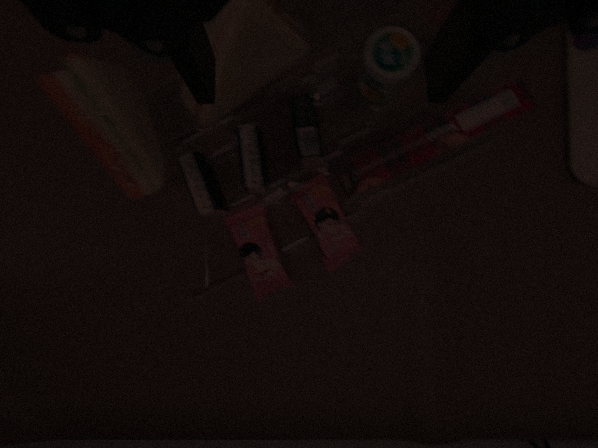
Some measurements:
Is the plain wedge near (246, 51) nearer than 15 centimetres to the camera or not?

no

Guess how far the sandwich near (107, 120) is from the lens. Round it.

34 centimetres

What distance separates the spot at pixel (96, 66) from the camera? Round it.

32 centimetres

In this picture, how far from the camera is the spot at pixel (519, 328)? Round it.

54 centimetres

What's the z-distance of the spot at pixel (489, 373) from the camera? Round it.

54 centimetres

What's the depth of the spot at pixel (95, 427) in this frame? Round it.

57 centimetres

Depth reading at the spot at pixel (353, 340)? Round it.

55 centimetres

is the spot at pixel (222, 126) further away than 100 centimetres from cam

no

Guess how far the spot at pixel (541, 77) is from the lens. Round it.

53 centimetres

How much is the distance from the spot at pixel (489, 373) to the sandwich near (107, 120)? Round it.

61 centimetres

